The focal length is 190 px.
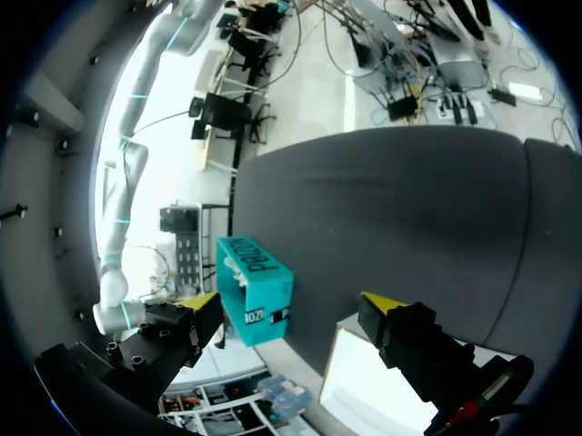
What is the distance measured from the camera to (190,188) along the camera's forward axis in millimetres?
2818

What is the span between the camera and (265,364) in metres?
2.53

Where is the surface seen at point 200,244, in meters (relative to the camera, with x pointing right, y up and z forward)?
(-1.402, -0.325, 2.687)

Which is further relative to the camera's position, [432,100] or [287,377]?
[287,377]

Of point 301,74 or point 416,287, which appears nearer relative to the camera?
point 416,287

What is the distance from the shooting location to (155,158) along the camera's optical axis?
2.39 metres

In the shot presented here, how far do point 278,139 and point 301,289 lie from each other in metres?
2.01

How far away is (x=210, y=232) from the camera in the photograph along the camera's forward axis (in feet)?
10.47

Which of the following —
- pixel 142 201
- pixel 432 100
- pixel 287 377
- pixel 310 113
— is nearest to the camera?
pixel 432 100

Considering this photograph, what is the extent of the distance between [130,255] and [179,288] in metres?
1.10

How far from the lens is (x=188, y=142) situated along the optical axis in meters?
2.64

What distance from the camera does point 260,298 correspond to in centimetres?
53.4

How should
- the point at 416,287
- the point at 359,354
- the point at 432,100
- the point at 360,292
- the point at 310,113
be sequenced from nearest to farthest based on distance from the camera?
the point at 359,354 → the point at 416,287 → the point at 360,292 → the point at 432,100 → the point at 310,113

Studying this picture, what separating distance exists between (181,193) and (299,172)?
2870 millimetres

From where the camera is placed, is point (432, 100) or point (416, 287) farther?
point (432, 100)

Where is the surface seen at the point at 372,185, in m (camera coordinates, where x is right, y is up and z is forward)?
(0.164, 0.078, 0.365)

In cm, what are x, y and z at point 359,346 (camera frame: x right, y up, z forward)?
(11.3, -20.8, 26.2)

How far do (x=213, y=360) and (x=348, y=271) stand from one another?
10.558 ft

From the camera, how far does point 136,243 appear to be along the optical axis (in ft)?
8.00

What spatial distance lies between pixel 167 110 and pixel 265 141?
1.90m

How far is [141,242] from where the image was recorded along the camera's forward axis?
2482mm

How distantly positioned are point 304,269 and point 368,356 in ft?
1.09

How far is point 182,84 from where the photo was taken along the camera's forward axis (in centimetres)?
230.0
